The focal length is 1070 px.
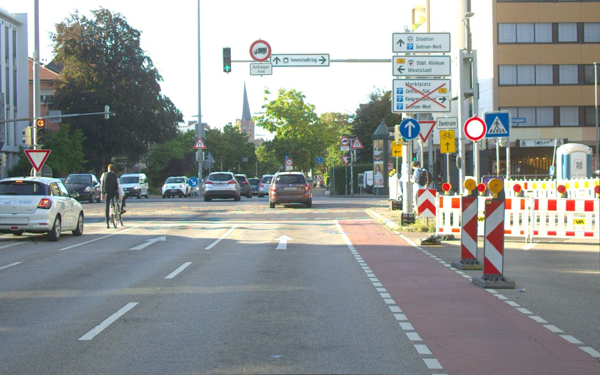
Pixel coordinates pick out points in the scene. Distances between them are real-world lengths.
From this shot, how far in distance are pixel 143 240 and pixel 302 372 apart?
1734cm

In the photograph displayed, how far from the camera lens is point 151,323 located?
11.1 m

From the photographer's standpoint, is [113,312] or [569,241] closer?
[113,312]

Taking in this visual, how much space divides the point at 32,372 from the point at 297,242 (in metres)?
16.4

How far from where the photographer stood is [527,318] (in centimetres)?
1160

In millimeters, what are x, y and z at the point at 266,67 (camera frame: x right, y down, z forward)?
(-1040, -3790, 35222)

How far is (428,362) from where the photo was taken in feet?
29.2

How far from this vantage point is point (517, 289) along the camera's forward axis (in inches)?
571

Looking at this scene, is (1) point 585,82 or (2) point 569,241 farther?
(1) point 585,82

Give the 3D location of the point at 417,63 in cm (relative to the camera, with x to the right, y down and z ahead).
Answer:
(393, -391, 3513)

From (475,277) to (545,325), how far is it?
529 centimetres

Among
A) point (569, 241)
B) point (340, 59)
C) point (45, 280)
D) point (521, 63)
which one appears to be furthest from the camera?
point (521, 63)

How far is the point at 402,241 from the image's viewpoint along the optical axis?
82.0 ft

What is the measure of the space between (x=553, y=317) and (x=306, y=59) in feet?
79.6

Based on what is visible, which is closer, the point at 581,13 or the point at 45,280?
the point at 45,280

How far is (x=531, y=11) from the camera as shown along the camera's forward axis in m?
72.1

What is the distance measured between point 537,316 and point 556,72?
62.7m

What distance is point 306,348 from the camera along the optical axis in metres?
9.63

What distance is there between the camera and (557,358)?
9.12 m

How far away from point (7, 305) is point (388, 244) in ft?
40.8

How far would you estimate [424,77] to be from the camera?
35.2 meters

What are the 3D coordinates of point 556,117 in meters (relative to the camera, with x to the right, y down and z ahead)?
(17.43, -4.43, 72.29)

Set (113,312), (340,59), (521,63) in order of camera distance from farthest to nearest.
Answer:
(521,63) > (340,59) > (113,312)
